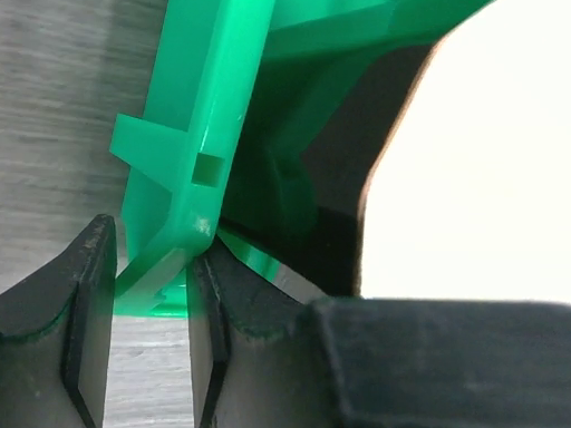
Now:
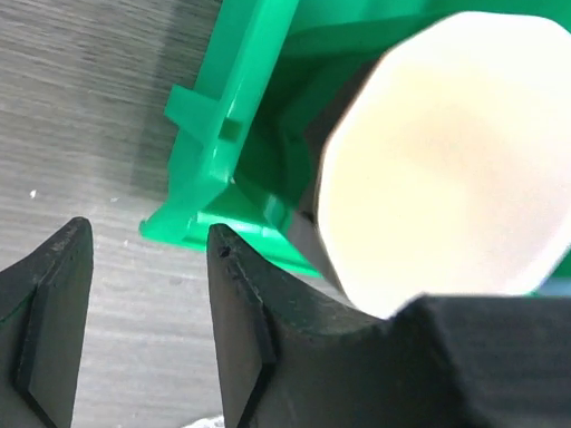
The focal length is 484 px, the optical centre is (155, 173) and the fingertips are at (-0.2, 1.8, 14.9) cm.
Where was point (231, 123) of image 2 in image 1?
[206, 158]
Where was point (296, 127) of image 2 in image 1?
[290, 154]
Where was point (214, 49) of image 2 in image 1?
[166, 63]
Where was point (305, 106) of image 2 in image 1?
[304, 126]
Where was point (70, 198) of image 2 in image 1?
out of view
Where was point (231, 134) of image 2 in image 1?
[208, 175]
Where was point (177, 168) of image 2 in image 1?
[136, 218]
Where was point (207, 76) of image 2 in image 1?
[162, 98]
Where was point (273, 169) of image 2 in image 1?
[257, 214]
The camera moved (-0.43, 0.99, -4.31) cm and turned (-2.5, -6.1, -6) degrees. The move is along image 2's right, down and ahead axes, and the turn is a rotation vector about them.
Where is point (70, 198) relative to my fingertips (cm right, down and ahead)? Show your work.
Match in image 1: out of view, so can't triangulate
Depth ≈ 22.1 cm
Right of the camera = (x − centre x) × depth ÷ focal length = (70 − 155) × 22.1 ÷ 484 = -3.9 cm
Down from the camera = (y − centre y) × depth ÷ focal length = (198 − 173) × 22.1 ÷ 484 = 1.1 cm
From the fingertips = (right, down, depth) − fingertips = (-3.9, 1.1, 22.1) − (-0.2, 1.8, 14.9) = (-3.7, -0.7, 7.2) cm
Between the fingers? no
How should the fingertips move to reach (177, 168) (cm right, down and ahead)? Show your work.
Match in image 1: (136, 218)
Lens distortion: small
Corrected for the turn = (136, 218) rotated by (2.5, 6.1, 6) degrees = (184, 197)
Parallax in y = 197 − 168 = 29 px
Pixels from centre = 197 − 173 = 24 px
Depth = (focal length × move down − pixels from centre × move ahead) ÷ parallax = (484 × 0.99 − 24 × (-4.31)) ÷ 29 = (479.16 − (-103.44)) ÷ 29 = 582.6 ÷ 29 = 20.1 cm
Right of the camera = (x − centre x) × depth ÷ focal length = (177 − 155) × 20.1 ÷ 484 = 0.9 cm
Down from the camera = (y − centre y) × depth ÷ focal length = (168 − 173) × 20.1 ÷ 484 = -0.2 cm
From the fingertips = (right, down, depth) − fingertips = (0.9, -0.2, 20.1) − (-0.2, 1.8, 14.9) = (1.1, -2.0, 5.2) cm
Between the fingers? no
